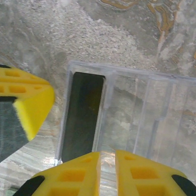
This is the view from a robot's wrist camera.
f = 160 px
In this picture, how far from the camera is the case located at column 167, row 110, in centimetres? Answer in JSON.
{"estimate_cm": 14.0}
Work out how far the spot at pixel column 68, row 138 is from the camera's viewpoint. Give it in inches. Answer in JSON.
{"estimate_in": 6.5}
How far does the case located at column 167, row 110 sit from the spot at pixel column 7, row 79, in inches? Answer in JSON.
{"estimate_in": 5.2}
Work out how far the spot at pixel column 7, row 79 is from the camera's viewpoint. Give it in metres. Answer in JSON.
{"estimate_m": 0.117}
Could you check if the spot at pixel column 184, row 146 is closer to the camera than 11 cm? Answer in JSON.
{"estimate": false}
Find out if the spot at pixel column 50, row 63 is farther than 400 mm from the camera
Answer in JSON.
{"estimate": false}
